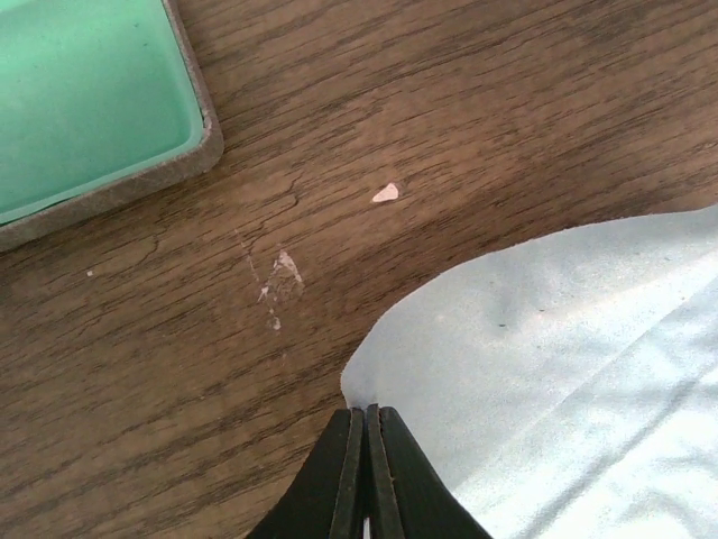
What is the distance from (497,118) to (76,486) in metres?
0.17

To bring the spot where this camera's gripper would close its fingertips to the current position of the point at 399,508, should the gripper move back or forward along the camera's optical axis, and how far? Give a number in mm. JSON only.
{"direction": "back", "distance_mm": 40}

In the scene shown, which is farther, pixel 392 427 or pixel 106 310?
pixel 106 310

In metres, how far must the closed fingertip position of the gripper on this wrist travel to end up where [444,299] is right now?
0.04

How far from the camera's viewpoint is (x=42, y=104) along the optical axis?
138 millimetres

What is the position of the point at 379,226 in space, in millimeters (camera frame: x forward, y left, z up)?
(133, -5, 14)

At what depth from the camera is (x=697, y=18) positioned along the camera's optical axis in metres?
0.14

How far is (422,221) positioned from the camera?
133mm

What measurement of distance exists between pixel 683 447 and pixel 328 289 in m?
0.11

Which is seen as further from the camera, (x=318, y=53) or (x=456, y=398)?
(x=318, y=53)

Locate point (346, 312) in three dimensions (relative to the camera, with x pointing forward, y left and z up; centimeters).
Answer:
(13.1, 0.5, -1.2)

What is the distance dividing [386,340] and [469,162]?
0.205 feet

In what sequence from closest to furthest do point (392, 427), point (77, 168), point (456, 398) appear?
point (392, 427) → point (456, 398) → point (77, 168)

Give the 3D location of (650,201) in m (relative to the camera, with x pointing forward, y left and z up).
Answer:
(0.133, -0.087, 0.022)

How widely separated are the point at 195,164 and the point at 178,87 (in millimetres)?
22

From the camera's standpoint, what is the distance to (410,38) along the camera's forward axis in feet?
0.46

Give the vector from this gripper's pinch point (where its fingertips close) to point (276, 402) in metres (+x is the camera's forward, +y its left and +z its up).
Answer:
(0.034, 0.026, -0.003)

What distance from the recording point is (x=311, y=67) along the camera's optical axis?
13.8 cm

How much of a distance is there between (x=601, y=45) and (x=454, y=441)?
12.9cm

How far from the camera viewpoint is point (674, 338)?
0.13 metres

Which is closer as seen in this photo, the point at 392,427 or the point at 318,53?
the point at 392,427

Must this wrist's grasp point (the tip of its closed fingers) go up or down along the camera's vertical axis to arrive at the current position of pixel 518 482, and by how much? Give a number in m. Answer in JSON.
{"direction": "down", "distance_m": 0.024}

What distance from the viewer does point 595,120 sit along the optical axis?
135mm

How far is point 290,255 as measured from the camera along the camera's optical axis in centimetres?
13.3

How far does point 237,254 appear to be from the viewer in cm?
13.3

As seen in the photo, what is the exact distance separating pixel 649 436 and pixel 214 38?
0.18 meters

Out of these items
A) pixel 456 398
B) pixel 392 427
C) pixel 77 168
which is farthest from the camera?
pixel 77 168
